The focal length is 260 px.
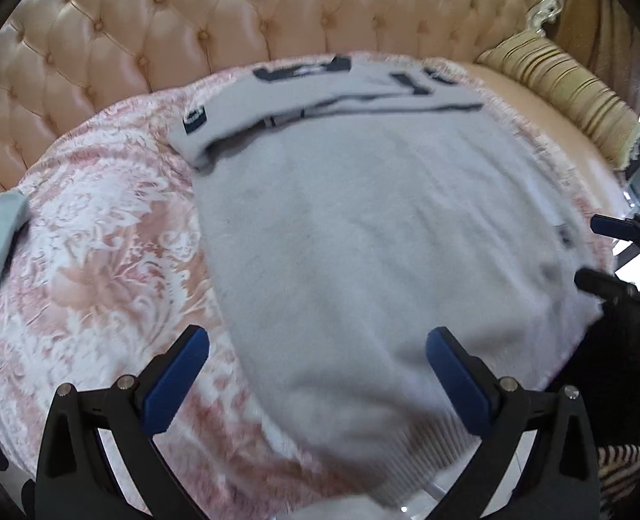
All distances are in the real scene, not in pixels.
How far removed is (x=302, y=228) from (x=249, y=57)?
0.47m

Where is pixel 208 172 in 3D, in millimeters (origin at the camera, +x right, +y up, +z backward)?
(-95, 75, -201)

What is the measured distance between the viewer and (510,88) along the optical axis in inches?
17.11

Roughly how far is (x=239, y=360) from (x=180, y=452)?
71 millimetres

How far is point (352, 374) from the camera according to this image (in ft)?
0.41

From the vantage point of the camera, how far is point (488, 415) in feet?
0.19

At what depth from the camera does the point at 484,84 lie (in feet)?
1.35

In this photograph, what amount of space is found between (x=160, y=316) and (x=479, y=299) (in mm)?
203

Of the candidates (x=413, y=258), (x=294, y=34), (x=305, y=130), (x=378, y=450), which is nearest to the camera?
(x=378, y=450)

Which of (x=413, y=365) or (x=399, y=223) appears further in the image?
(x=399, y=223)

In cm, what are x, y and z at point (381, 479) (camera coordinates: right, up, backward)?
(3.4, -11.8, -10.1)

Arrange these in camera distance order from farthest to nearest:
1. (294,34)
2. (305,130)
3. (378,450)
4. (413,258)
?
1. (294,34)
2. (305,130)
3. (413,258)
4. (378,450)

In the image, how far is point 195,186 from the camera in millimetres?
200

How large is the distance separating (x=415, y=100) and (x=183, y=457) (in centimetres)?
36.4

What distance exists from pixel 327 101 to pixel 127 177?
0.21m

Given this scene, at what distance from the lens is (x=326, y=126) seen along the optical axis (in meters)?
0.21

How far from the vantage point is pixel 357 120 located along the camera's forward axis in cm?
21.3

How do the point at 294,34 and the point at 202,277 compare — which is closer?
the point at 202,277

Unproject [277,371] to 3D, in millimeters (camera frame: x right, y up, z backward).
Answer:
(-23, -61, -132)

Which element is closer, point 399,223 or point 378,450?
point 378,450

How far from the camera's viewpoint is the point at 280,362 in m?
0.13

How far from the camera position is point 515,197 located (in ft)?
0.57

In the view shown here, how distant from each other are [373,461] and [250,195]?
18.7cm
